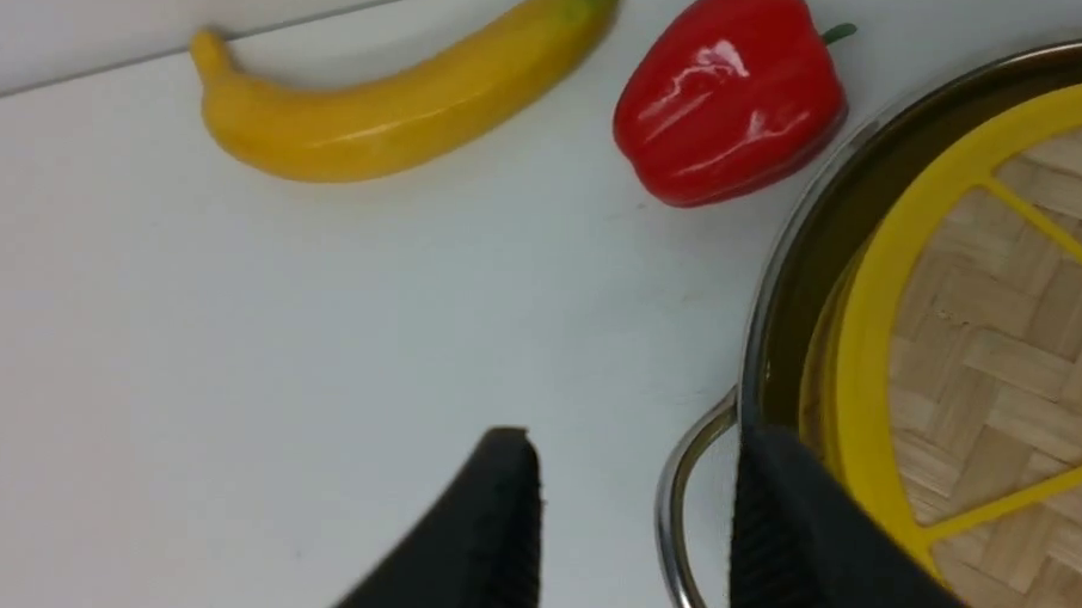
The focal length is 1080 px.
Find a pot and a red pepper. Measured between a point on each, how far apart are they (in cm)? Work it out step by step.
Pot: pixel (886, 153), depth: about 38.1 cm
Red pepper: pixel (732, 102), depth: about 39.6 cm
Offset across the image: about 5.6 cm
Depth offset = 39.6 - 38.1 = 1.5 cm
Straight-line distance = sqrt(offset across the image^2 + depth offset^2) = sqrt(5.6^2 + 1.5^2) = 5.8 cm
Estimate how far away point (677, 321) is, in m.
0.44
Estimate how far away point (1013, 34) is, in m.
0.47
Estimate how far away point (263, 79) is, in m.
0.48
